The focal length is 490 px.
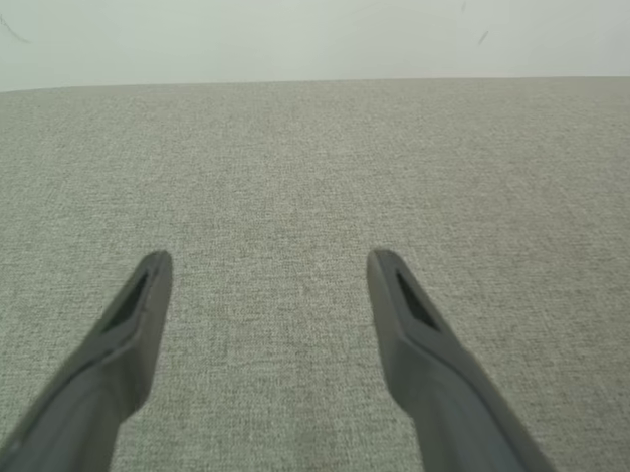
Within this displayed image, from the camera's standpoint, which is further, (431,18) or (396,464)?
(431,18)

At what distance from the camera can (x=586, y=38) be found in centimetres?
60.5

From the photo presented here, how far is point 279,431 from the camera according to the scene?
6.45 inches

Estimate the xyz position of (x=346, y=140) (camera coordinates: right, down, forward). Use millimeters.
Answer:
(19, -60, 313)

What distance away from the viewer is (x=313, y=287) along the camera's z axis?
210mm

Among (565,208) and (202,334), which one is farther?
(565,208)

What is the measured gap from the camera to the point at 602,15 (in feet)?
1.936

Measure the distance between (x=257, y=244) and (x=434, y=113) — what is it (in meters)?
0.186

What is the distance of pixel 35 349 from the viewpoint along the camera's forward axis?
178mm

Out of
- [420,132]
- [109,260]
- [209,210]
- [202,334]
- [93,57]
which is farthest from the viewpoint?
[93,57]

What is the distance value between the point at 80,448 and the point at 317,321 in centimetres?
13.7

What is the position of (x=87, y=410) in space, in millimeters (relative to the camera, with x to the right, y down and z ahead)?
(-34, 26, 68)

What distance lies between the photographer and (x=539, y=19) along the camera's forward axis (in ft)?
1.916

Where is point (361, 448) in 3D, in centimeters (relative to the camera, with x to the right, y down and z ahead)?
(1.5, 7.1, 16.2)

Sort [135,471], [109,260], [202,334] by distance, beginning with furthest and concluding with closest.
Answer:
[109,260]
[202,334]
[135,471]

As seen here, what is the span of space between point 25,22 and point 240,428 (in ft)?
1.755

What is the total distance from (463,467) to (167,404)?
0.129 metres

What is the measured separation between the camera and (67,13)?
0.501 meters

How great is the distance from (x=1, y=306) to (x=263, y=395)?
12.0 cm

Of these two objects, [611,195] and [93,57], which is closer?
[611,195]

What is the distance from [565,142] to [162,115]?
0.269m

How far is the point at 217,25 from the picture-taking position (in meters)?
0.531

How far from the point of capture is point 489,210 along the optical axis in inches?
10.11
